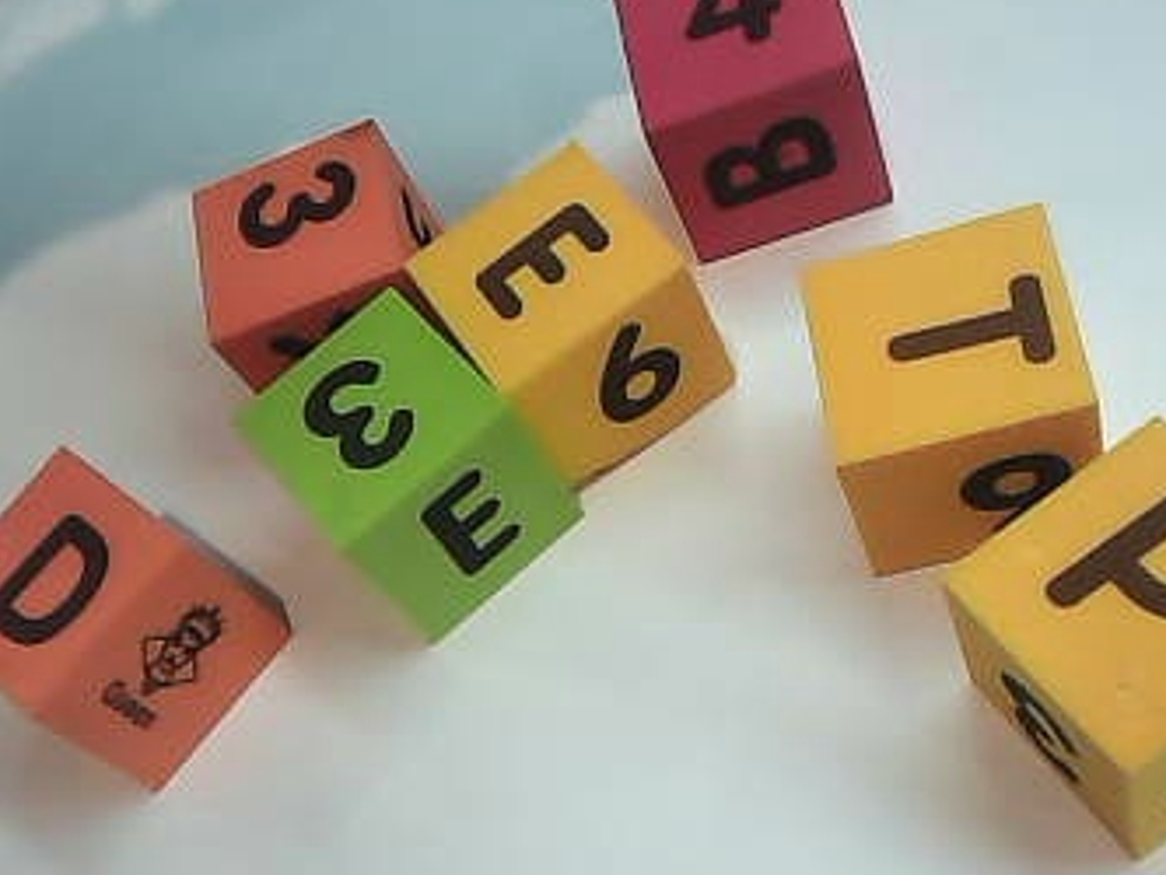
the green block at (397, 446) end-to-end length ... 0.069 meters
